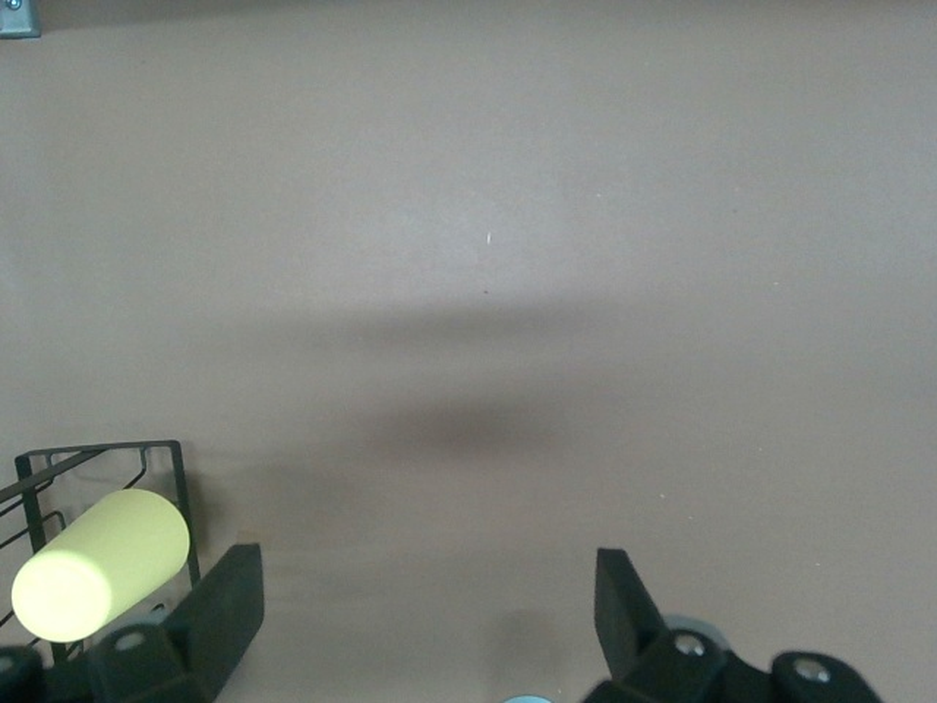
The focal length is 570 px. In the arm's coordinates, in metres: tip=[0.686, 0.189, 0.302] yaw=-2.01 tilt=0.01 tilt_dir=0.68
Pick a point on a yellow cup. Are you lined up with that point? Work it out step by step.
Yellow cup: pixel (125, 548)
Spot straight below the gripper: (458, 384)
Gap right in the image ≈ -0.209 m
Gap up in the image ≈ -0.083 m
Image right, in the arm's axes = (cos(yaw), sin(yaw)) = (cos(-2.01), sin(-2.01)) = (-0.425, -0.905)
Image up, in the arm's axes = (-sin(yaw), cos(yaw)) = (0.905, -0.425)
Move = gap right × image right + gap up × image up = -0.209 × (-0.425, -0.905) + (-0.083) × (0.905, -0.425) = (0.014, 0.224) m
Goal = tip + move = (0.686, 0.189) + (0.014, 0.224) = (0.700, 0.413) m
Distance to move = √(0.014² + 0.224²) = 0.224 m
Lined up (within 0.02 m)? 0.224 ≥ 0.02, so no
